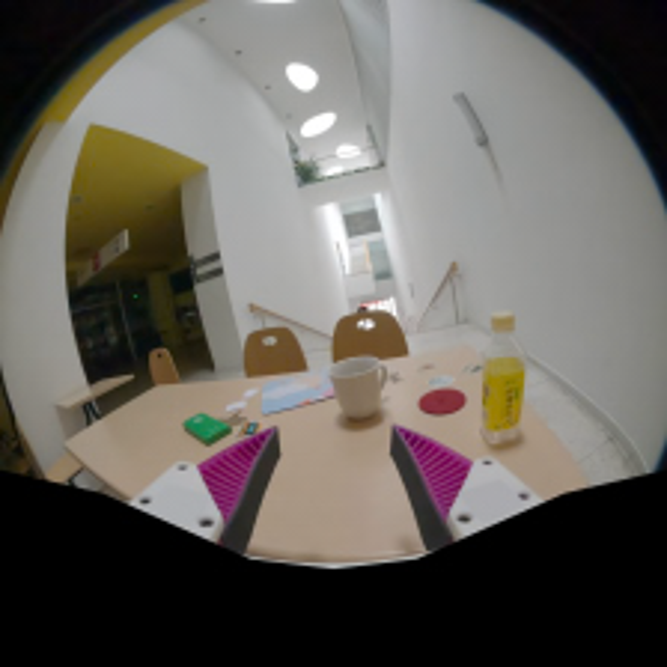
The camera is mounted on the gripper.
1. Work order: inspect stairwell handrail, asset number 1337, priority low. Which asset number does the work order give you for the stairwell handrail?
Asset number 1337
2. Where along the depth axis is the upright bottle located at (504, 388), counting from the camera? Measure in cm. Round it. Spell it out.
Twenty-six centimetres.
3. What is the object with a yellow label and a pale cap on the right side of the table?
It is a drink bottle.
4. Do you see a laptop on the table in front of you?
No, there isn't one.
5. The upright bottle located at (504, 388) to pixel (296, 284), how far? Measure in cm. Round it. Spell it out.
Five hundred fifty-three centimetres.
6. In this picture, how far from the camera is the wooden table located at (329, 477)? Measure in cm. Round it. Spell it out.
Thirty-one centimetres.
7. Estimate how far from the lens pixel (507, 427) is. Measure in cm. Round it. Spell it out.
Twenty-six centimetres.
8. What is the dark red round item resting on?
The dark red round item is resting on the table.
